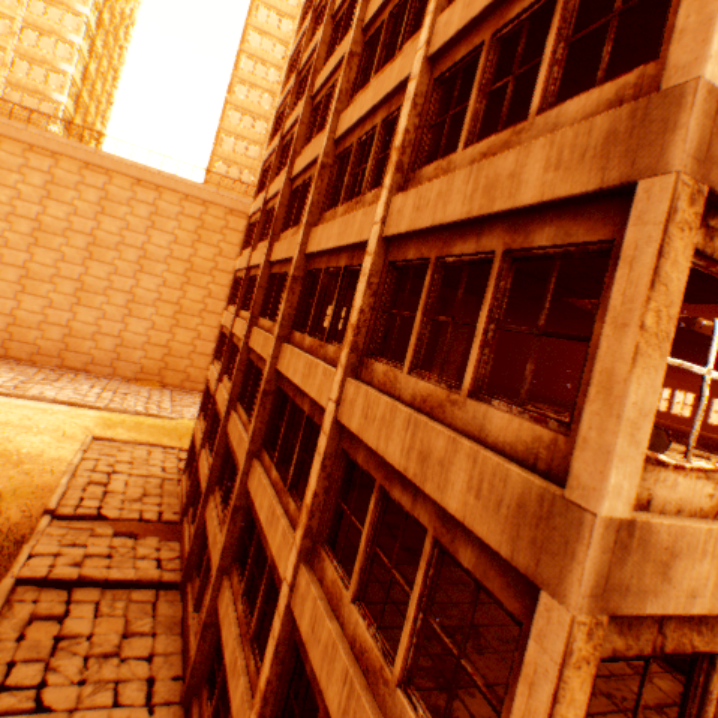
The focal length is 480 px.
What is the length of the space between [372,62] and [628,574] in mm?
11671

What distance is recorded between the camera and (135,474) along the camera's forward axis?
26114 mm

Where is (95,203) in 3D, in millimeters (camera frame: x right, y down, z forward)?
(-22362, -13427, 40400)

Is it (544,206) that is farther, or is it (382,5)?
(382,5)

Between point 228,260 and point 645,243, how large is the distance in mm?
44919

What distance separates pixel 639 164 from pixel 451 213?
8.35 ft

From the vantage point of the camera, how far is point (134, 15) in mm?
64901

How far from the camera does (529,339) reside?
2140 cm

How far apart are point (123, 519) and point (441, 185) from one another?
20967mm

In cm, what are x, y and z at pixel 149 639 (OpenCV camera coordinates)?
(-608, 806, 1489)

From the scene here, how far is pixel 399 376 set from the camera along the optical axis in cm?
638

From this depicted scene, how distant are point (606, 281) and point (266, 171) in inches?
975

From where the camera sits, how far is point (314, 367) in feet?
31.0

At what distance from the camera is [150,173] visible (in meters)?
41.3

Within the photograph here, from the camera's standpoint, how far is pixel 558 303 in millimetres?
11464

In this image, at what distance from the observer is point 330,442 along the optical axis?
781 centimetres

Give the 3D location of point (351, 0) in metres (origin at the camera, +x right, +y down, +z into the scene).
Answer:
(-0.23, -11.51, 14.46)

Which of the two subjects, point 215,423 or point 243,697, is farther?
point 215,423

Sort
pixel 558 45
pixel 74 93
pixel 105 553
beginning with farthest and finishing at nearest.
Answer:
pixel 74 93
pixel 105 553
pixel 558 45

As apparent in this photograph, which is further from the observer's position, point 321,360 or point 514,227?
point 321,360

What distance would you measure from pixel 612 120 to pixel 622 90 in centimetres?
38

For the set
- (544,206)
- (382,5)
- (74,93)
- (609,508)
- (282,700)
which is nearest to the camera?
(609,508)

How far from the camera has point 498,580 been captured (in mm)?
4087
